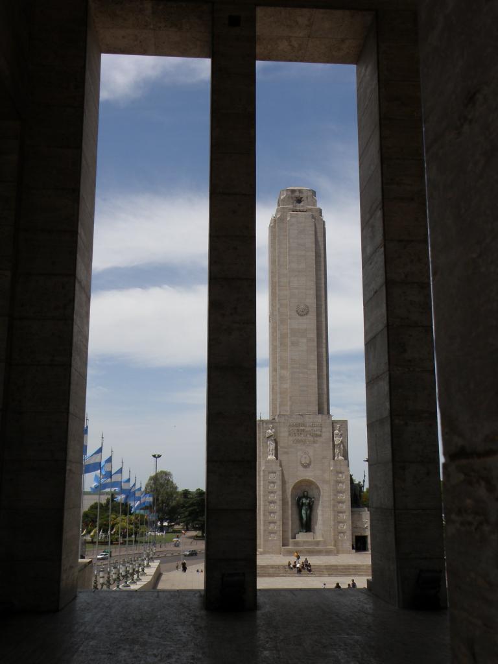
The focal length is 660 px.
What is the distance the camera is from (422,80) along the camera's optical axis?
11.9ft

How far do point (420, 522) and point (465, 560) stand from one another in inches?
391

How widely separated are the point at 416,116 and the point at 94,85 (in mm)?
7040

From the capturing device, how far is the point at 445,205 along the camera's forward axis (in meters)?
3.24

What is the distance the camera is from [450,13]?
3.21m

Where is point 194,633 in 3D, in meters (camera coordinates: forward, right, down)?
(9.56, -0.79, 4.34)

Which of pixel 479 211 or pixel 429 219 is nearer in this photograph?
pixel 479 211

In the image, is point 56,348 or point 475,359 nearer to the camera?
point 475,359

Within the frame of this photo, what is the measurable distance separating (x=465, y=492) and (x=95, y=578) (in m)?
37.6

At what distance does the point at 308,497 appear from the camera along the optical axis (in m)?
53.0

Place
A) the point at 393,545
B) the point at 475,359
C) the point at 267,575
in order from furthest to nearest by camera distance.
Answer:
1. the point at 267,575
2. the point at 393,545
3. the point at 475,359

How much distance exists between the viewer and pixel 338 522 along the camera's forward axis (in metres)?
52.0

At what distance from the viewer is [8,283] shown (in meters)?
12.4

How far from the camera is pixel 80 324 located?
13102 mm

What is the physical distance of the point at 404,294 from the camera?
13195mm

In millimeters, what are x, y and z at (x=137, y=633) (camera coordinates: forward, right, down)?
(9328, -1564, 4237)

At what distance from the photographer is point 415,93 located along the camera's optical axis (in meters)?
14.2

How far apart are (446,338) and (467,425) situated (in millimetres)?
436

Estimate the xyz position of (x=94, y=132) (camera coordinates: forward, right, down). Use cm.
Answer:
(1466, -342, -441)

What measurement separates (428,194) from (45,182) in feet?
36.1

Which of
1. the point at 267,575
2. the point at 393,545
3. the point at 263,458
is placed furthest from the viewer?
the point at 263,458

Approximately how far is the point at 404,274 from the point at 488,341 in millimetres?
10754
